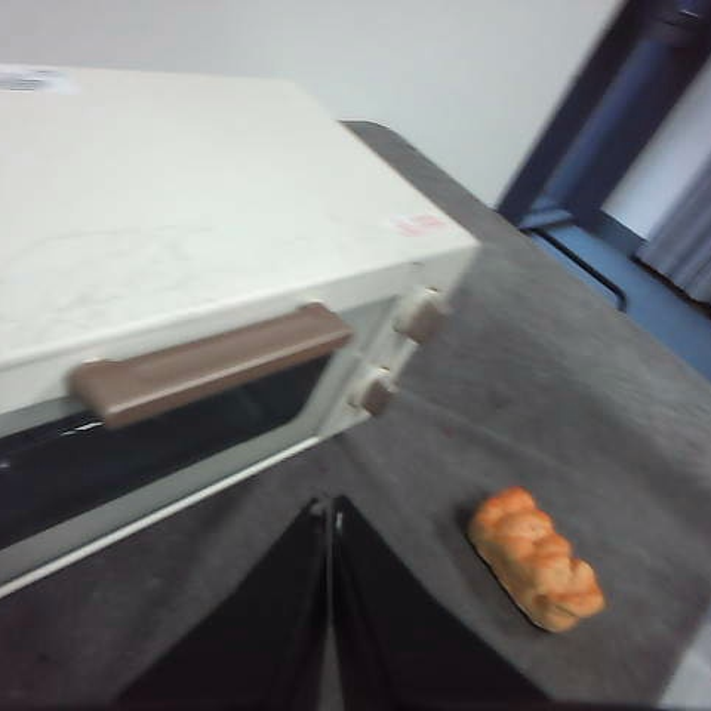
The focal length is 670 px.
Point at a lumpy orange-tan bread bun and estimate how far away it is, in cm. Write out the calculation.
Position in the image: (553, 585)
Opposite edges: (504, 587), (564, 538)
Span in pixels = √((564 − 504)² + (587 − 538)²) = 77 px
True span ≈ 5.6 cm
Distance = focal length × true span ÷ span in pixels = 670 × 5.6 ÷ 77 = 48.7 cm
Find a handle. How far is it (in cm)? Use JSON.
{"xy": [129, 391], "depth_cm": 25.0}
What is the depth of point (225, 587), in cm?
42.3
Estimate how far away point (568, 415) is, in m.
0.717
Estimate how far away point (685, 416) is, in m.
0.809
